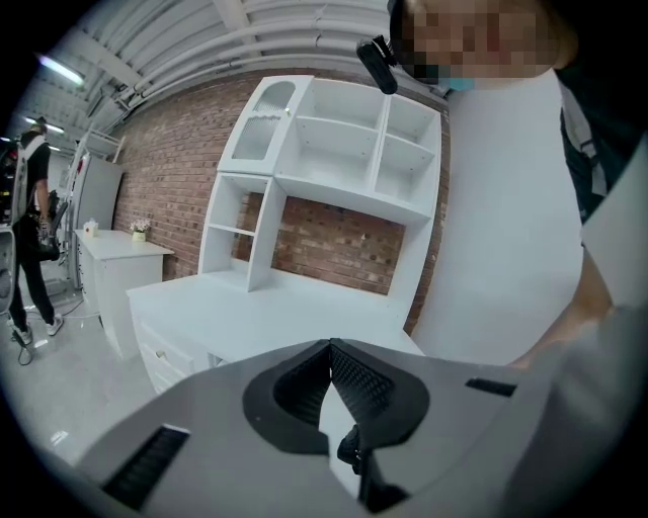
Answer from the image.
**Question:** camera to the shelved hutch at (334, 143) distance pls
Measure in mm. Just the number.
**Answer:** 690

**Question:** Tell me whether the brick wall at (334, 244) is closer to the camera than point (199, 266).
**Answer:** No.

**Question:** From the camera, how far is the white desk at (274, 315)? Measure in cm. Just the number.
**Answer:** 51

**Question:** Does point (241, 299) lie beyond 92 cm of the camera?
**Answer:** No.

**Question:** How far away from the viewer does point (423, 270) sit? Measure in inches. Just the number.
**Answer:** 35

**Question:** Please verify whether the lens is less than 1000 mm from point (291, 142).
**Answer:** Yes.

